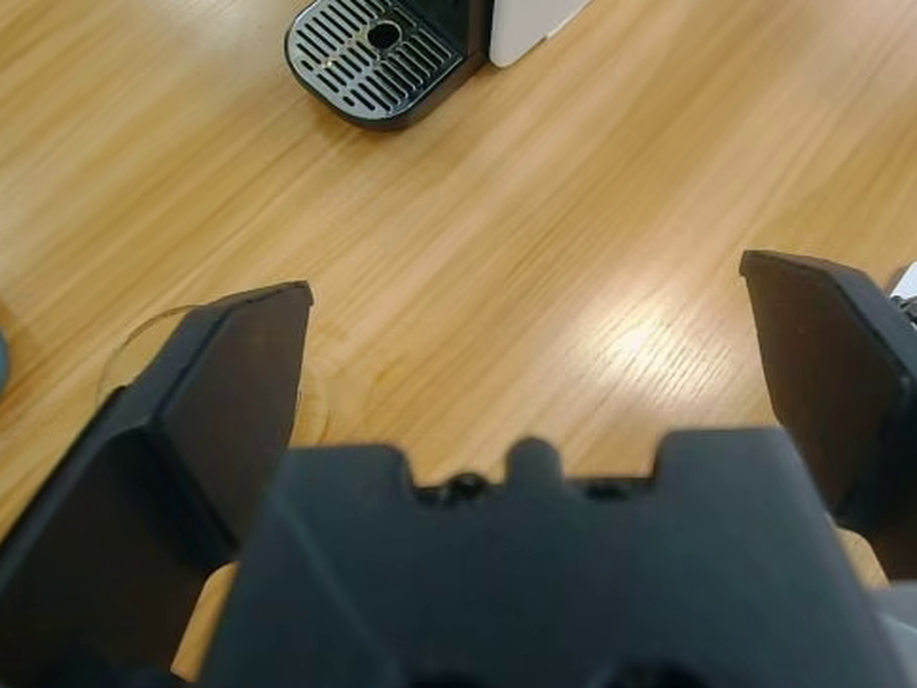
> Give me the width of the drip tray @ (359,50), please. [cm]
8.7 centimeters
